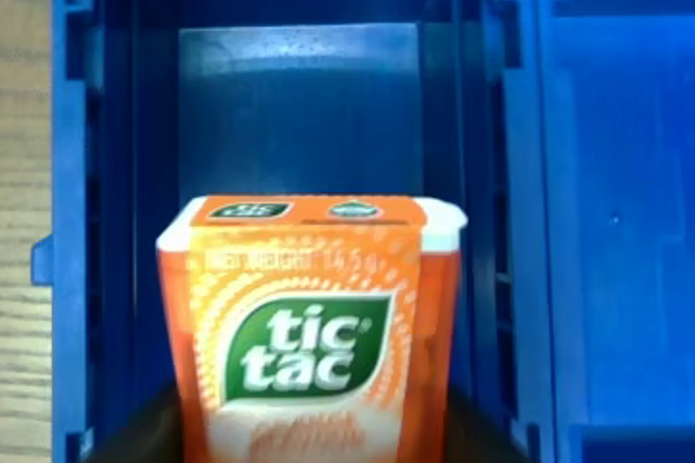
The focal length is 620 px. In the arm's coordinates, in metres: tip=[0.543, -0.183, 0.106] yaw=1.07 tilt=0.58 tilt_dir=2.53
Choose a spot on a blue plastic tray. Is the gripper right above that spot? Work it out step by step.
Blue plastic tray: at (609, 62)
Where the gripper would land: (300, 420)
Gap right in the image ≈ 0.102 m
Gap up in the image ≈ 0.092 m
Image right, in the arm's axes = (cos(yaw), sin(yaw)) = (cos(1.07), sin(1.07)) = (0.480, 0.877)
Image up, in the arm's axes = (-sin(yaw), cos(yaw)) = (-0.877, 0.480)
Move = gap right * image right + gap up * image up = 0.102 * (0.480, 0.877) + 0.092 * (-0.877, 0.480) = (-0.032, 0.134) m
Target = tip + move = (0.543, -0.183) + (-0.032, 0.134) = (0.511, -0.049) m
Distance to move = sqrt((-0.032)^2 + 0.134^2) = 0.138 m
Lined up (within 0.02 m)? 0.138 >= 0.02, so no
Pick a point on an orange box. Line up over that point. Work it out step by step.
Orange box: at (310, 277)
Where the gripper would land: (300, 420)
Gap right in the image ≈ 0.000 m
Gap up in the image ≈ 0.023 m
Image right, in the arm's axes = (cos(yaw), sin(yaw)) = (cos(1.07), sin(1.07)) = (0.480, 0.877)
Image up, in the arm's axes = (-sin(yaw), cos(yaw)) = (-0.877, 0.480)
Move = gap right * image right + gap up * image up = 0.000 * (0.480, 0.877) + 0.023 * (-0.877, 0.480) = (-0.020, 0.011) m
Target = tip + move = (0.543, -0.183) + (-0.020, 0.011) = (0.523, -0.172) m
Distance to move = sqrt((-0.020)^2 + 0.011^2) = 0.023 m
Already lined up (within 0.02 m)? 0.023 >= 0.02, so no
